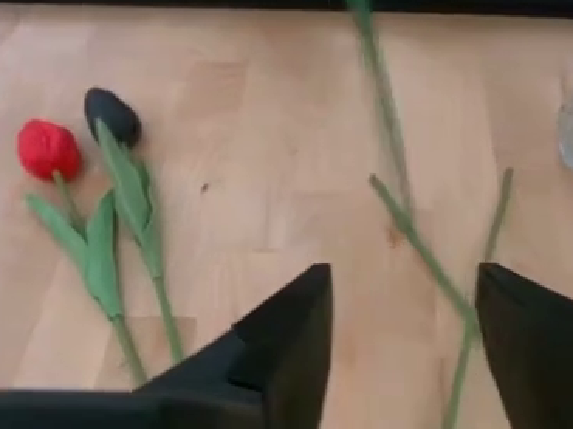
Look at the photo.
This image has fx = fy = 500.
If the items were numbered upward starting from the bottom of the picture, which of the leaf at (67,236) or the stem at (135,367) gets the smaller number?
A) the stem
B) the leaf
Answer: A) the stem
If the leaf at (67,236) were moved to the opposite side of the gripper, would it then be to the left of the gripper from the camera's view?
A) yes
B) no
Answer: B) no
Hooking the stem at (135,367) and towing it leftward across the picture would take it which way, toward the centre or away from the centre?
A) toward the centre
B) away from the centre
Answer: B) away from the centre
